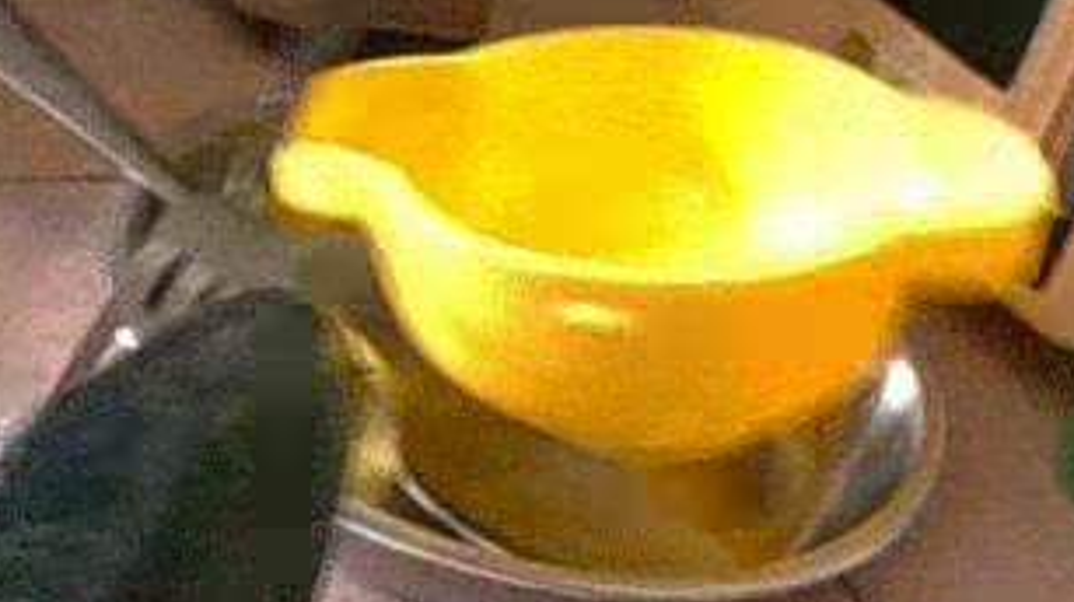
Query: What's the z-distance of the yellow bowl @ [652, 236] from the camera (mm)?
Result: Roughly 283 millimetres from the viewpoint.
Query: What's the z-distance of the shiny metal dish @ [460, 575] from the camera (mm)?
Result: Roughly 217 millimetres from the viewpoint.
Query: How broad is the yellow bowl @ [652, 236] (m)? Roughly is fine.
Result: 0.11 metres or so.
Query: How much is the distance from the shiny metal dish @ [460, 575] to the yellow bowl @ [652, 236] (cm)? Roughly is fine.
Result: approx 9 centimetres
